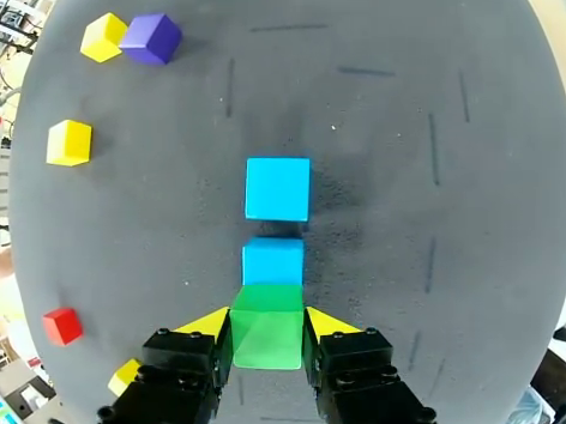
Cropping steadily from the left border, which object starts losing pixels first: the blue cube at <277, 180> or the purple cube at <152, 38>? Answer in JSON.

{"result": "the purple cube"}

A card covers exactly one half of the image, left or right. Which half must it be if the yellow cube at <104, 35> is hidden? Answer in JSON.

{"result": "left"}

To move the yellow cube at <104, 35> toward the middle of the image, do I slide it right or left? Answer in JSON.

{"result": "right"}

Suppose the blue cube at <277, 180> and the purple cube at <152, 38> switched positions. On which side of the blue cube at <277, 180> would the purple cube at <152, 38> then be, right or left? Answer in JSON.

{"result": "right"}

